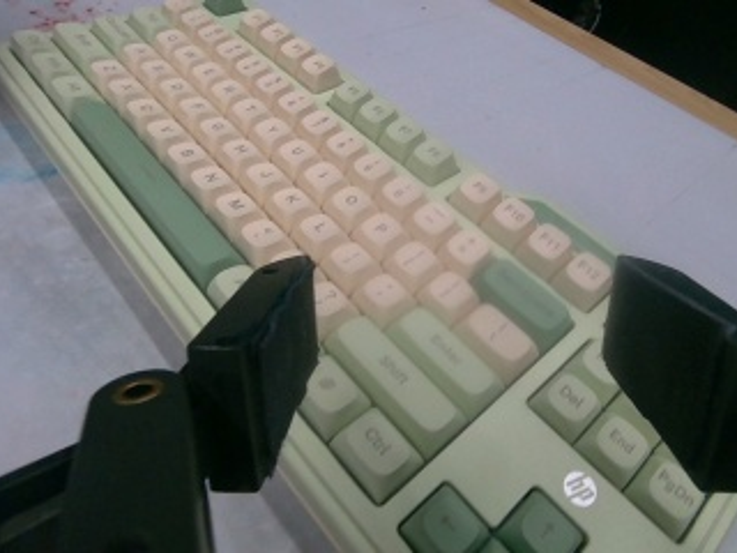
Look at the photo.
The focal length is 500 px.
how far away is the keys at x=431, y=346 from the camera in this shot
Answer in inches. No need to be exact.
Its depth is about 7 inches.
